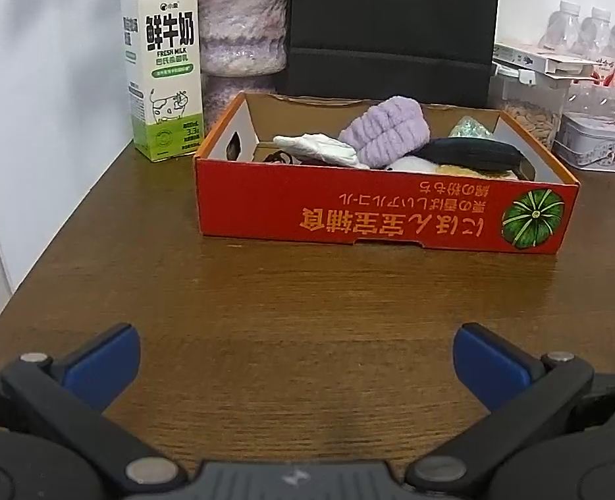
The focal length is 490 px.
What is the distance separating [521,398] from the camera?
8.1cm

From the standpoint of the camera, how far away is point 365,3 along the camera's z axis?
526 millimetres

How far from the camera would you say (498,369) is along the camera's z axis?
0.364ft

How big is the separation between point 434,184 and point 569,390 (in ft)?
1.020

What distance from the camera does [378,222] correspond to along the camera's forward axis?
401 millimetres

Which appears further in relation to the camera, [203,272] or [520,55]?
[520,55]

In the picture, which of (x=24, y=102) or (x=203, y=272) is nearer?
(x=203, y=272)

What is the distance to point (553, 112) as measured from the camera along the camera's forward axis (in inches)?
23.48

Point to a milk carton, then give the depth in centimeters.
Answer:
[162,64], 50.4 centimeters

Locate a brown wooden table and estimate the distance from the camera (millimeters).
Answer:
(301, 288), 363 millimeters

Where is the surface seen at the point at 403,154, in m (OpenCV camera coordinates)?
(0.094, -0.092, 0.468)

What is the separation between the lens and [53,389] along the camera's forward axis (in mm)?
81

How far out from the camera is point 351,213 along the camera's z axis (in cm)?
39.6

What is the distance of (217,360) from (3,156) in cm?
67.3

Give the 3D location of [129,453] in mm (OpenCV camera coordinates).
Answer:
(-26, 30, 65)

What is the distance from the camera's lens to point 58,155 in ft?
2.390

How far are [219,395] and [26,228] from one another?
0.713 meters

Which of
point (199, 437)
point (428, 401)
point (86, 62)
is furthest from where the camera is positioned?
point (86, 62)

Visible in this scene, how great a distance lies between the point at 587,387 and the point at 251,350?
0.795 feet

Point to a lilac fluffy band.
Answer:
[384,130]

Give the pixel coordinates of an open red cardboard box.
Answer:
(386, 213)

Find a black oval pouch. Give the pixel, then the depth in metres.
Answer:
(475,153), 0.412 metres
